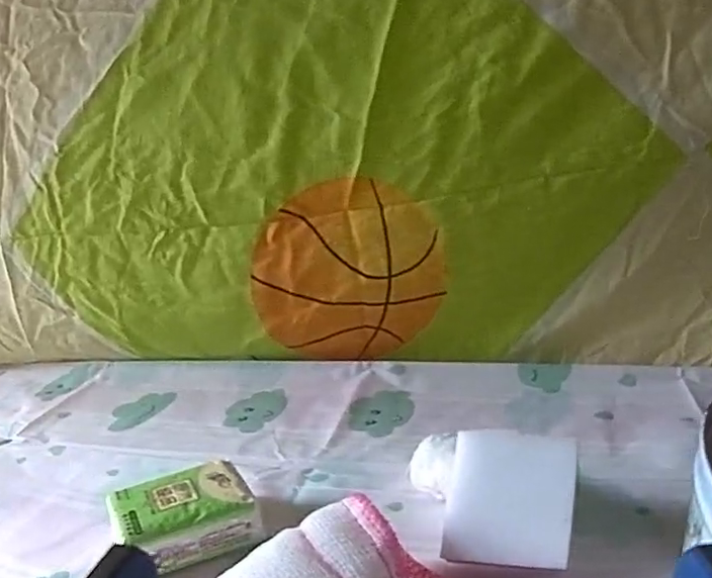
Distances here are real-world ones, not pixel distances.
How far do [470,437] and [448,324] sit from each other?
210 millimetres

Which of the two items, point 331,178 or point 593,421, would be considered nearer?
point 593,421

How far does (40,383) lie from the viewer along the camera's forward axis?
52.5 cm

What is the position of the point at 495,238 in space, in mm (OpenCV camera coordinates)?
(96, -36, 426)

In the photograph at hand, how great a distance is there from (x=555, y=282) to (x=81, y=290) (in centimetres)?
39.0

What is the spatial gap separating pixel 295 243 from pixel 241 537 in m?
0.231

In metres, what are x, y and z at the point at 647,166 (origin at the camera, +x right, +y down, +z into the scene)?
(0.197, -0.090, 0.388)

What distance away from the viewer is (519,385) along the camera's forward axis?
43.2cm

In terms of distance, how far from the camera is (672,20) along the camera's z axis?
351 mm

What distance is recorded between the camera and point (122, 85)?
0.439m

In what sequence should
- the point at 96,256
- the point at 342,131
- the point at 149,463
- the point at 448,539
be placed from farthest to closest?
the point at 96,256 > the point at 342,131 > the point at 149,463 > the point at 448,539

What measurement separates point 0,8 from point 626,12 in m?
0.500

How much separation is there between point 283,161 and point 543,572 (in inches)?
12.41

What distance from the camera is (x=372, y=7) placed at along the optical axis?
0.388 meters

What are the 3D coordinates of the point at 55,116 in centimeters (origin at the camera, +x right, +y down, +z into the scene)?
(-24.9, -14.8, 45.7)

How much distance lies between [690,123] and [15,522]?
49.8cm

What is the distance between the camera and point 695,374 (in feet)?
1.357

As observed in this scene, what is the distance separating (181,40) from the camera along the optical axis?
0.420 meters

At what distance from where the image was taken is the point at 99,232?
1.574 ft

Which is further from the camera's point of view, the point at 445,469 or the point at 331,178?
the point at 331,178

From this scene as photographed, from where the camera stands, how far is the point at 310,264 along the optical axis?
45.2 cm

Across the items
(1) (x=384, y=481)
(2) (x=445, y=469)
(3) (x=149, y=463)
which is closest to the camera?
(2) (x=445, y=469)
